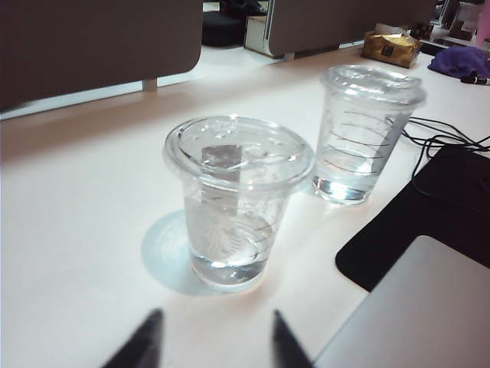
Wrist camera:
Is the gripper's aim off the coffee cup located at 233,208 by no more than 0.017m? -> Nope
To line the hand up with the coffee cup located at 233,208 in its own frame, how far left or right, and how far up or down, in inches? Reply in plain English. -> The sideways and vertical offset from the gripper's axis to the coffee cup located at 233,208 is 0.1in to the left and 1.5in down.
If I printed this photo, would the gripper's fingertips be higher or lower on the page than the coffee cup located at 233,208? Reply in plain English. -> The gripper's fingertips are lower in the photo.
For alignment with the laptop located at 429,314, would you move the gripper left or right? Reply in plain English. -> To bring the tool in line with the laptop located at 429,314, nudge it right.
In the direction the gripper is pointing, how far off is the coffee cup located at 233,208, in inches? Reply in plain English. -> Counting only the direction the gripper points, the coffee cup located at 233,208 is ahead of the jaw tips by 4.6in.
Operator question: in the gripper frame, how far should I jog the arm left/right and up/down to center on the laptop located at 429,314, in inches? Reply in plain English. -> In gripper coordinates, pointing the fingers straight at the laptop located at 429,314 calls for a shift of 5.0in to the right and 4.3in down.
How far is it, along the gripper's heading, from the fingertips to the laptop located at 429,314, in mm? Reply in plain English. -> The fingertips would draw level with the laptop located at 429,314 after a forward move of 99mm.
